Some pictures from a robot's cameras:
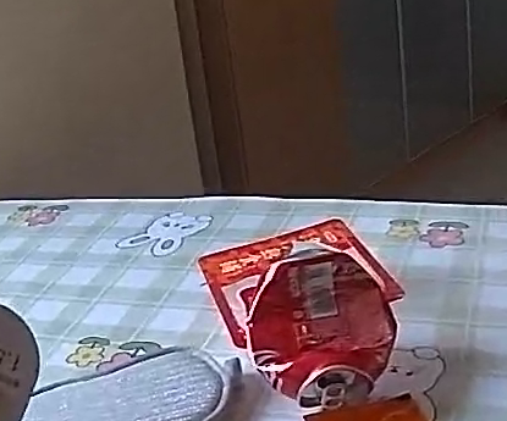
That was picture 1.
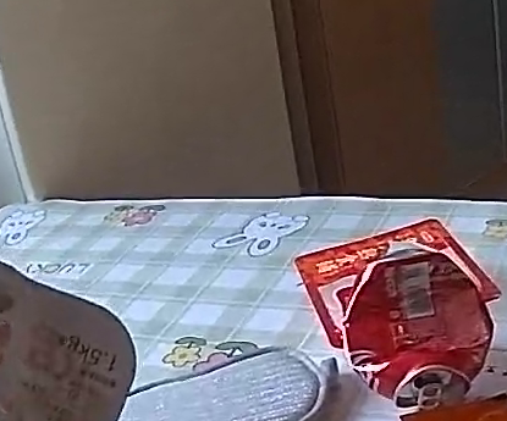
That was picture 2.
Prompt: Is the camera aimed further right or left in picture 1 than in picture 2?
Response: right

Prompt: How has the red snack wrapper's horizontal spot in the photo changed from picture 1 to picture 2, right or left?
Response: right

